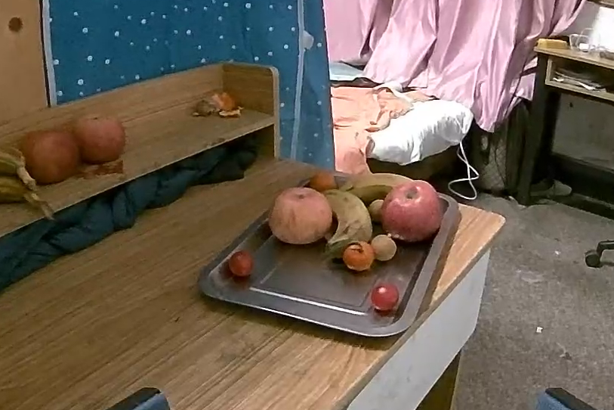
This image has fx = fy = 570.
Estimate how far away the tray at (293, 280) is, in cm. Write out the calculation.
Physical size ≈ 23.8 cm
Opposite edges: (200, 290), (442, 262)
Apparent size = √((442 - 200)² + (290 - 262)²) = 244 px
Distance from the camera = focal length · physical size / apparent size = 570 · 23.8 / 244 = 55.6 cm
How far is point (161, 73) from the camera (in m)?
0.76
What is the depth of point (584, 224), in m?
2.38
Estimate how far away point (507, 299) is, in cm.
186.2
